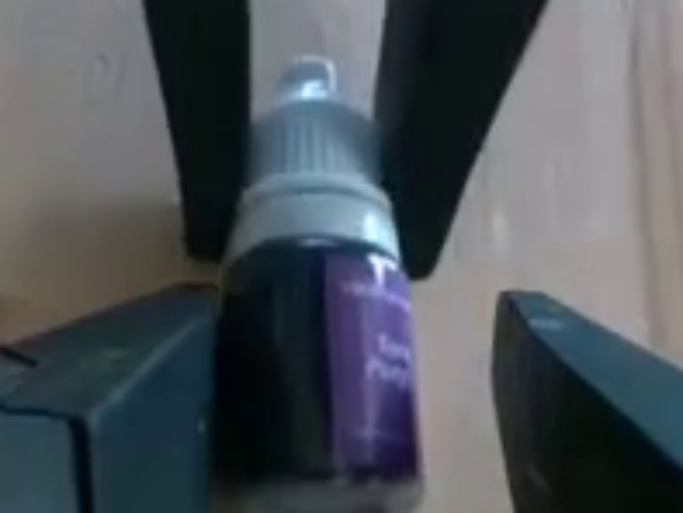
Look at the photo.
which farther pixel column 442, row 490 or pixel column 660, row 168 = pixel column 660, row 168
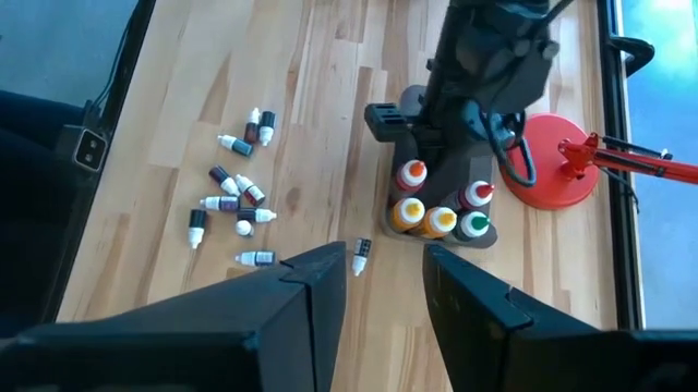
which farther pixel column 302, row 317 or pixel column 528, row 267 = pixel column 528, row 267
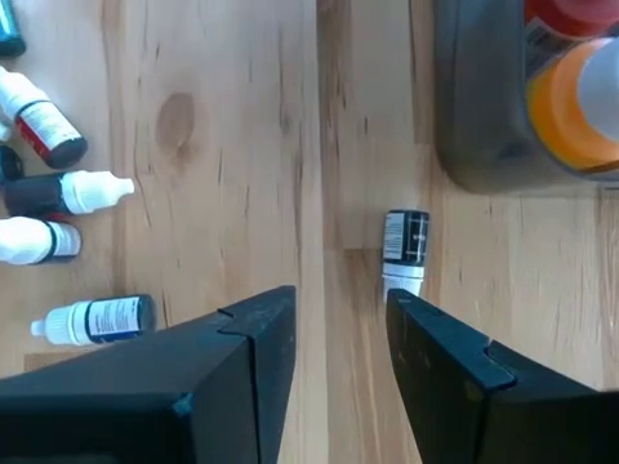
which farther pixel column 440, row 177 or pixel column 599, row 77 = pixel column 440, row 177
